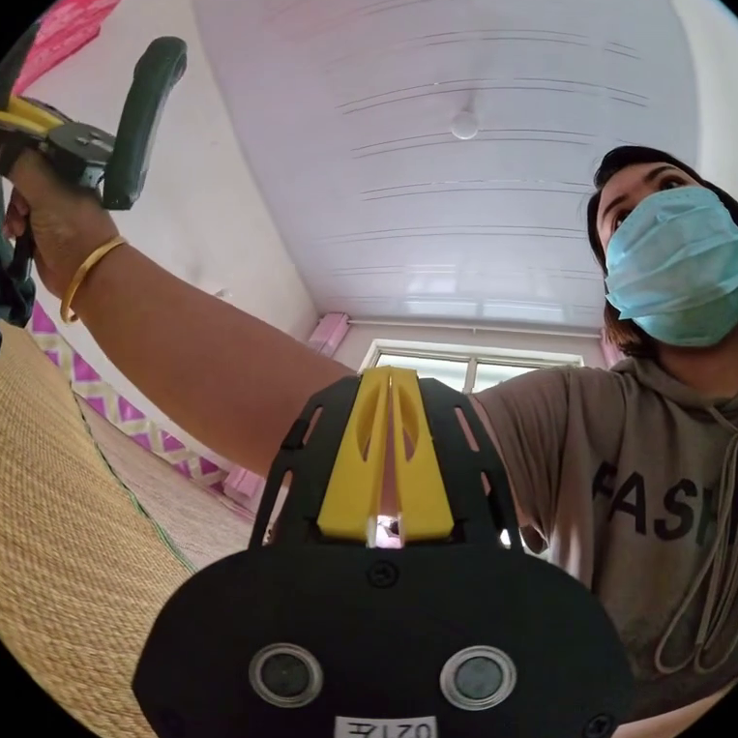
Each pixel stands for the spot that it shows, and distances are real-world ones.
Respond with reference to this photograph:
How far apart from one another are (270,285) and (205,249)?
90.2cm

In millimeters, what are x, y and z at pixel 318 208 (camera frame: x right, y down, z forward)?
(-558, -1688, 2590)

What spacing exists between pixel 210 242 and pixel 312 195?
44.50 inches

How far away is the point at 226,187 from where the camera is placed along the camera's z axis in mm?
2139

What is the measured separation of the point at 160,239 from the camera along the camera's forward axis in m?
1.709

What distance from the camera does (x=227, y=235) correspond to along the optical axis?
2.305 meters

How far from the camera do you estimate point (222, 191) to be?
2.117m

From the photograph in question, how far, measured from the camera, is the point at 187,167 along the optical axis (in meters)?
1.702

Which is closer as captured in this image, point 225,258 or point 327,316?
point 225,258

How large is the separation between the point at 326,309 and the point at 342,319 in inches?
12.33

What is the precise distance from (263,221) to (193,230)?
90.8 cm

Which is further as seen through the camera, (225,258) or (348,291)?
(348,291)

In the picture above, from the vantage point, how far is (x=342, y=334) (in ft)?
11.720

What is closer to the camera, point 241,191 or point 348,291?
point 241,191

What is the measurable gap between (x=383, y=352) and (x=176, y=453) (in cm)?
257.5

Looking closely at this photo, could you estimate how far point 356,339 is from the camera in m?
3.512

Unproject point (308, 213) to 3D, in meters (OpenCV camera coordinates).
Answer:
(-0.687, -1.677, 2.661)

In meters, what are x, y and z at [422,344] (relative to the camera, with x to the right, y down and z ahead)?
(0.638, -0.292, 3.249)

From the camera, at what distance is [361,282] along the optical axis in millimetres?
3228

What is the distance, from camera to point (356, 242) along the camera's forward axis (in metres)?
2.825

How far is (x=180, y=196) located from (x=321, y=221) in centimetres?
146.9
